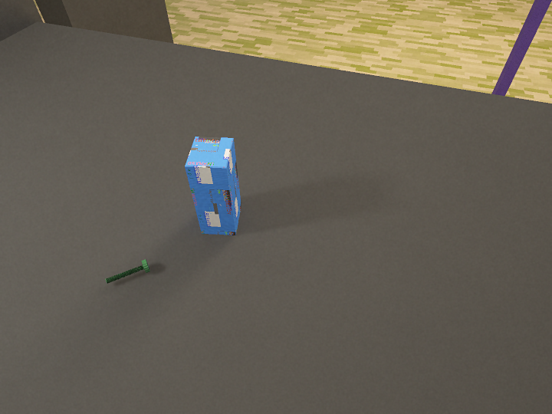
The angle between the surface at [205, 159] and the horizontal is 0 deg.
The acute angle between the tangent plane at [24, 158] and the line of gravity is 90 deg.
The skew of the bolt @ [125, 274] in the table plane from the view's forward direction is 64 deg.
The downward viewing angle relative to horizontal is 48 deg.
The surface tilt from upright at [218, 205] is 0 deg.
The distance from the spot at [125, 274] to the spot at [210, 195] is 10.5 cm.
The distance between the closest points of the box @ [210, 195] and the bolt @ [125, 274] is 5.8 cm.
